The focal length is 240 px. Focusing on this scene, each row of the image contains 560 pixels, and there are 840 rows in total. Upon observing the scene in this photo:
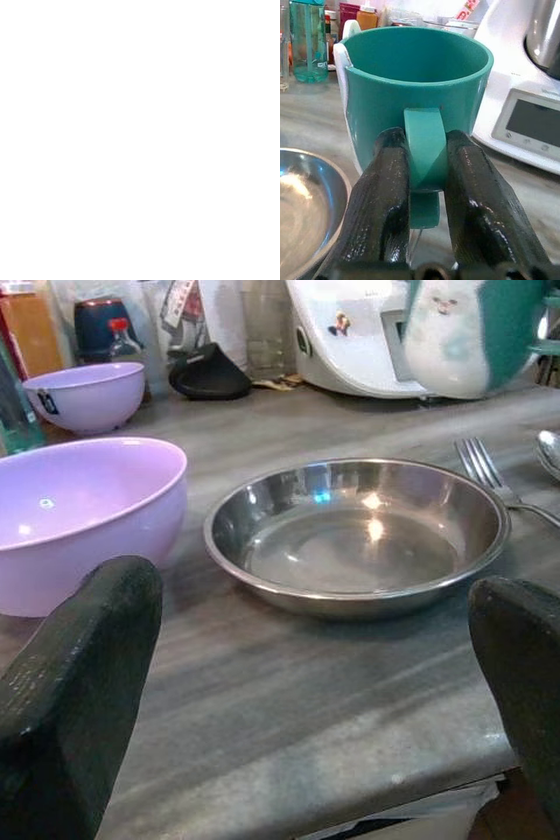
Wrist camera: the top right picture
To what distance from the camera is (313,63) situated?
0.460 meters

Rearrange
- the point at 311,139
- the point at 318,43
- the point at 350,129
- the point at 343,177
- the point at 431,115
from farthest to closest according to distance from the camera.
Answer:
the point at 318,43 → the point at 311,139 → the point at 343,177 → the point at 350,129 → the point at 431,115

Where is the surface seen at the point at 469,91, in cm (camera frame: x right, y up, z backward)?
(2.0, 2.0, -9.8)

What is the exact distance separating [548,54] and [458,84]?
12.74 inches

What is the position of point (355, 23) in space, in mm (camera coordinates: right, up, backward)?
(-39, 70, -139)

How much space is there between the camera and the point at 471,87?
9.7cm

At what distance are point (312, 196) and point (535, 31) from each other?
0.382 m

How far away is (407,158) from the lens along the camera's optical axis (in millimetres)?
74

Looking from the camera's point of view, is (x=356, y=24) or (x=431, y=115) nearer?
(x=431, y=115)

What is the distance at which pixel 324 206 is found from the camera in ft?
0.646

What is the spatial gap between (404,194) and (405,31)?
123 mm

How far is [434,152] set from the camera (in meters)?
0.082

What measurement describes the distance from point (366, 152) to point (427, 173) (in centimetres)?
5.3

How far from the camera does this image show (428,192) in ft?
0.274

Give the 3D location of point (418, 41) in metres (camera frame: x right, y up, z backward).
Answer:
(-0.001, 0.065, -0.154)

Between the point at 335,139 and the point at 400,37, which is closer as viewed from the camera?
the point at 400,37

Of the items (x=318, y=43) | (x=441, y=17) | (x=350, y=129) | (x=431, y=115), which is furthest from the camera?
(x=441, y=17)

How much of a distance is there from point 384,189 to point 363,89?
51mm

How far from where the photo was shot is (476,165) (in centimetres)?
7.0

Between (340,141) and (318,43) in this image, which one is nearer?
(340,141)

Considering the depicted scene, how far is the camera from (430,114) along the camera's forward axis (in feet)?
0.301

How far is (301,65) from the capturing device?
1.480 feet

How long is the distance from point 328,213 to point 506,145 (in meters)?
0.237
